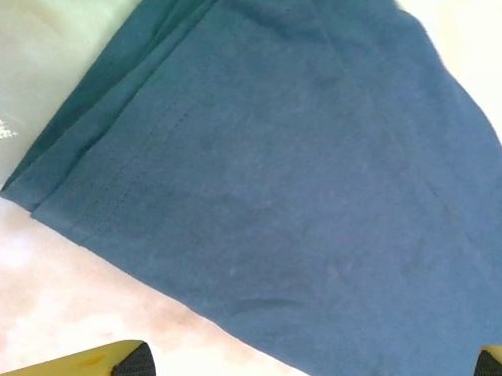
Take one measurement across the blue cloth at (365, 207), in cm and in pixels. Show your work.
Physical size ~ 18.4 cm
Opposite edges: (277, 357), (446, 70)
Size in the image = sqrt((446 - 277)**2 + (357 - 70)**2) = 333 px
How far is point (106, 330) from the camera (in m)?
0.155
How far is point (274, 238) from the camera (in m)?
0.187
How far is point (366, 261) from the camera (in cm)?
21.7
